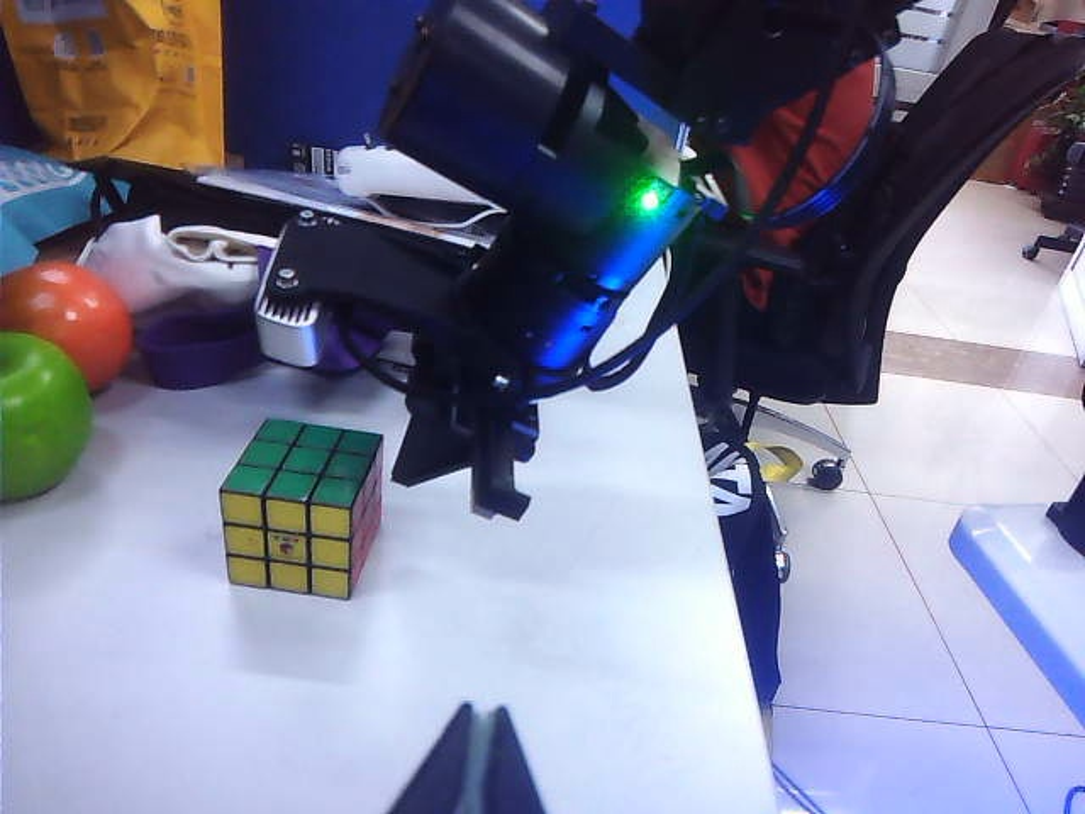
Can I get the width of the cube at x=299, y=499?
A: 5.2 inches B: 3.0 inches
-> B
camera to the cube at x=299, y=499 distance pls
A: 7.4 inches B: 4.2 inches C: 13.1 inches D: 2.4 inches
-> C
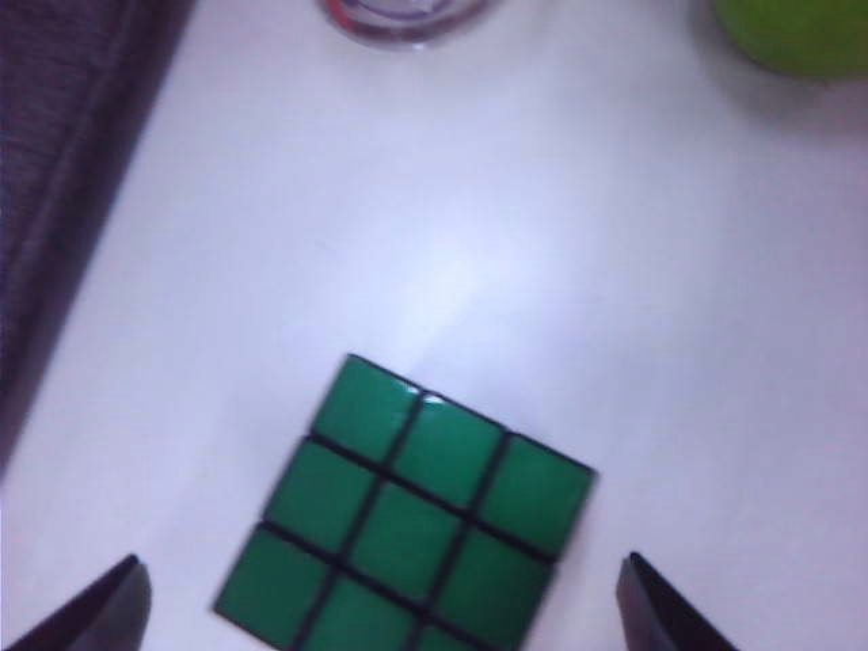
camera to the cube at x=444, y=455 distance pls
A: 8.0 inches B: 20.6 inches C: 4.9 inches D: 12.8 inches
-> C
